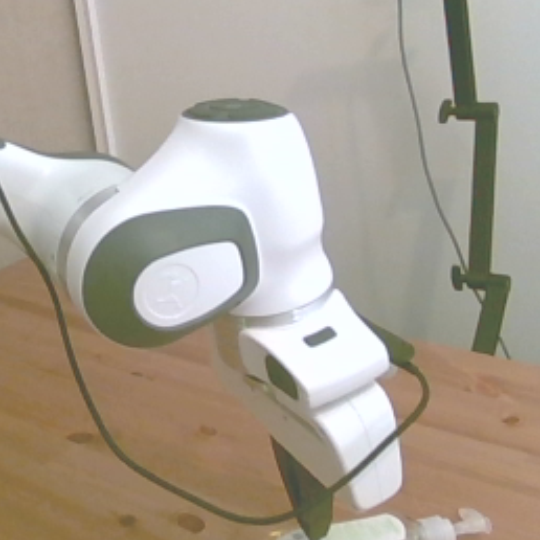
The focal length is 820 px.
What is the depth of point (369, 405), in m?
0.50
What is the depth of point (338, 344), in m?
0.51
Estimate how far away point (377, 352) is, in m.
0.51
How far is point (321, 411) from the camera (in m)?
0.50
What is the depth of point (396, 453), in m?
0.51
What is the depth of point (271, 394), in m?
0.58
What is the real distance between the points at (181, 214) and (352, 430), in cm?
16.8
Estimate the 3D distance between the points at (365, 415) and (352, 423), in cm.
1.0
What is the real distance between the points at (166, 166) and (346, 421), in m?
0.19
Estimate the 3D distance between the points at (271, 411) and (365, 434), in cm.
10.2
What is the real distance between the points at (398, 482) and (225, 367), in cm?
17.3
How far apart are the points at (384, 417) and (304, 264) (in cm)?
10.3
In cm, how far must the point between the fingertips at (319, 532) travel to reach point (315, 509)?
3.8
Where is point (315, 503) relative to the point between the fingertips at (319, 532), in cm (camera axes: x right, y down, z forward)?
-0.9, -3.4, -2.8
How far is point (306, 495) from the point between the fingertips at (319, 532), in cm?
5.6
